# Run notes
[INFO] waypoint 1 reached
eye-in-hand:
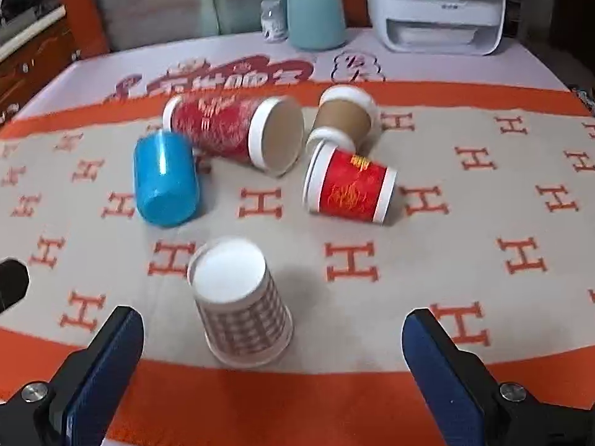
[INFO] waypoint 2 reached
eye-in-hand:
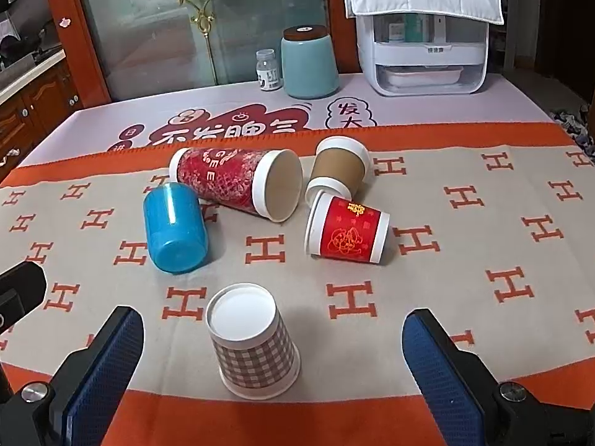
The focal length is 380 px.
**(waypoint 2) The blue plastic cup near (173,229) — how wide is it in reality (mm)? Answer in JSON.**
{"estimate_mm": 68}

